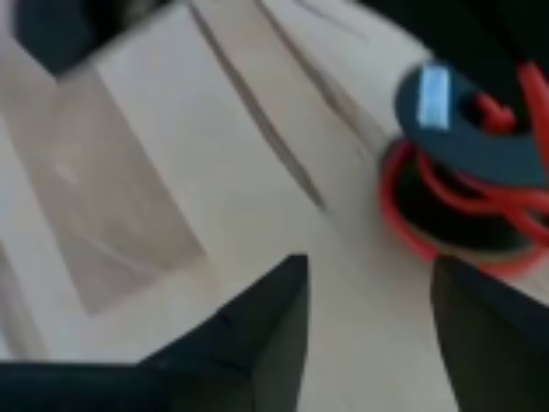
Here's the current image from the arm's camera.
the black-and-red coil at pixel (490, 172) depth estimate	128 mm
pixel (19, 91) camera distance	220 mm
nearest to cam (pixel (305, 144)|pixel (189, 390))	Pixel (189, 390)
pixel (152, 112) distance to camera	209 mm
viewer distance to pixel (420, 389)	147 mm
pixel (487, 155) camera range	131 mm
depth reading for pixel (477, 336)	76 mm
